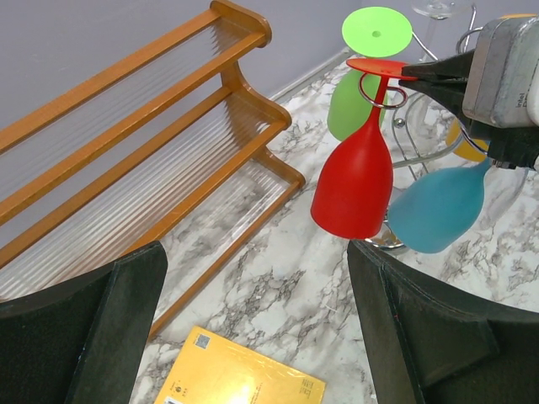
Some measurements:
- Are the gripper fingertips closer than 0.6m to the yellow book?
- Yep.
